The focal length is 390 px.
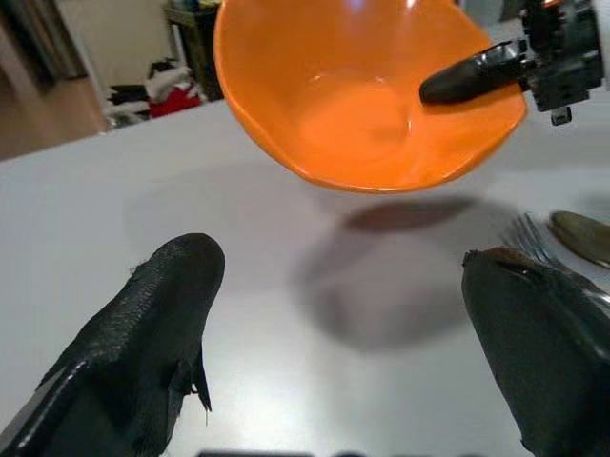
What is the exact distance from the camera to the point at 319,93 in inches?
11.26

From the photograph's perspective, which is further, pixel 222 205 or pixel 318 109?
pixel 222 205

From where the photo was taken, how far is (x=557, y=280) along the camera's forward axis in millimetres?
71

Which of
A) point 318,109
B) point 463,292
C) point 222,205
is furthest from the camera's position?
point 222,205

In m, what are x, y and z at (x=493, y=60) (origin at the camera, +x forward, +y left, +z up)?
(0.239, -0.113, 0.104)

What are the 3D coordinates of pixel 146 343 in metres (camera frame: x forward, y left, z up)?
(0.063, 0.027, -0.019)

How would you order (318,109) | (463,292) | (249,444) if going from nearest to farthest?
(463,292) → (249,444) → (318,109)

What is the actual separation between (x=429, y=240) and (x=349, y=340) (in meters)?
0.113

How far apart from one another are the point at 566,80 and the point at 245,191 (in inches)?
10.60

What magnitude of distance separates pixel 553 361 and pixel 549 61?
21.8 cm

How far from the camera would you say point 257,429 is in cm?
20.8

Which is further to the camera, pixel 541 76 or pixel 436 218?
pixel 436 218

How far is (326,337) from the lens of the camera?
0.250 m

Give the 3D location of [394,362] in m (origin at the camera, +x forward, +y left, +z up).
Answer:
(0.231, -0.049, -0.080)

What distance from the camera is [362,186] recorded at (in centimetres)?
19.6

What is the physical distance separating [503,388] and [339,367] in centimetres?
15.7

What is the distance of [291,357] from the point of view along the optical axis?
24.0 cm

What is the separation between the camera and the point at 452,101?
26.4 centimetres

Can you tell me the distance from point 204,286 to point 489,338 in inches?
2.61

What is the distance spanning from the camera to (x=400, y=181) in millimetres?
214

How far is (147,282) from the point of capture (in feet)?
0.236

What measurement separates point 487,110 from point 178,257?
0.756 feet

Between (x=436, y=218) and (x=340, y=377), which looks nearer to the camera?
(x=340, y=377)
